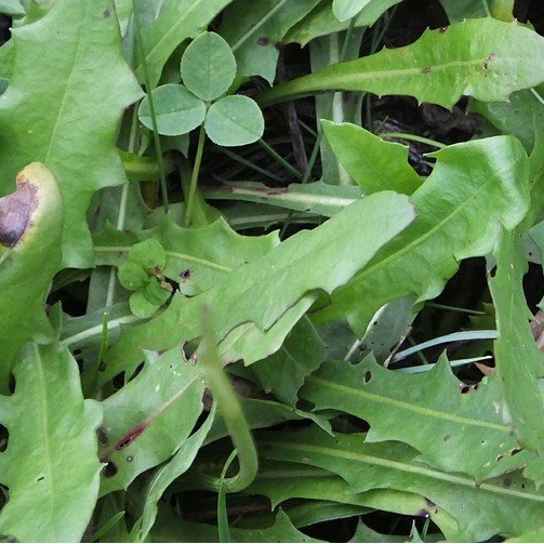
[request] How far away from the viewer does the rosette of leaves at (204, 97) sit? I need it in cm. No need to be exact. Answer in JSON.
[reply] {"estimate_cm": 32}
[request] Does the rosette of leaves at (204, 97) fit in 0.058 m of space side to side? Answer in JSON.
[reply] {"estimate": true}
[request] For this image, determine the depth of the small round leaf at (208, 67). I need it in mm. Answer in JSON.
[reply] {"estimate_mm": 314}
